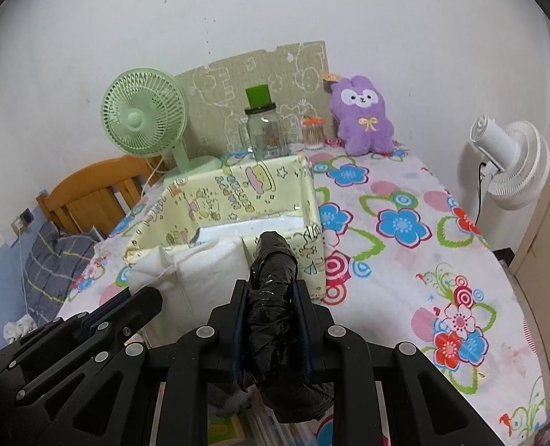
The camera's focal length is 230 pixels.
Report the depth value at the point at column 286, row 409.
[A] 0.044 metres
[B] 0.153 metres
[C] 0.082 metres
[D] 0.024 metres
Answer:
[C] 0.082 metres
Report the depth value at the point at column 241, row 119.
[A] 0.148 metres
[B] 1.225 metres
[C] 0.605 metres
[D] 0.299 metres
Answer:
[C] 0.605 metres
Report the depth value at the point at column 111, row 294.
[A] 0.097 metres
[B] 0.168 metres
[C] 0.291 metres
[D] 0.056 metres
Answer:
[C] 0.291 metres
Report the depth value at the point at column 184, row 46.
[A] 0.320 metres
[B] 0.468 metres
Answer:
[B] 0.468 metres
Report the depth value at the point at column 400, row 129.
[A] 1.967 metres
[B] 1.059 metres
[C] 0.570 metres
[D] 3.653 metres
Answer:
[C] 0.570 metres
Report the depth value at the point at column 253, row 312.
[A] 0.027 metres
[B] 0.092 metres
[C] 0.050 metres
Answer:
[B] 0.092 metres
